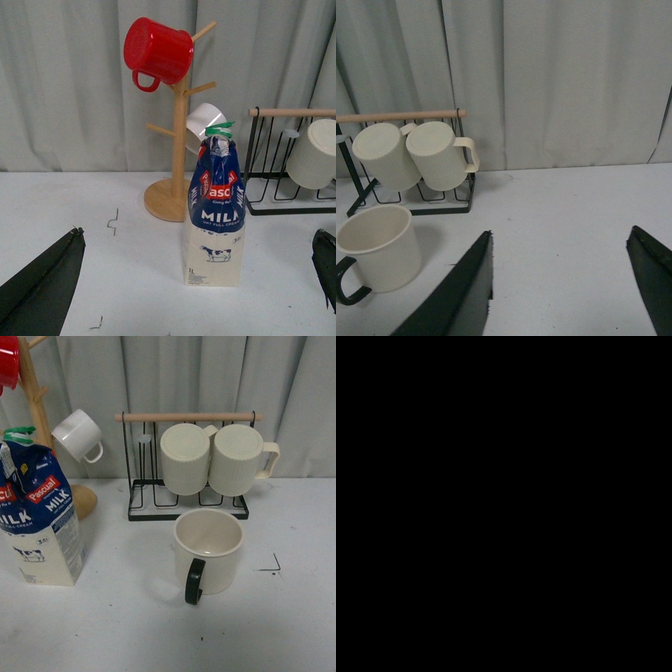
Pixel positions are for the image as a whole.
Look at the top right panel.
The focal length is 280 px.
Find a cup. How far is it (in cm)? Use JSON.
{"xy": [378, 248], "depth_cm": 32.6}
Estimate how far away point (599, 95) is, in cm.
53.4
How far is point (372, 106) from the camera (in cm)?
54.1
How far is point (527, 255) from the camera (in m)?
0.43
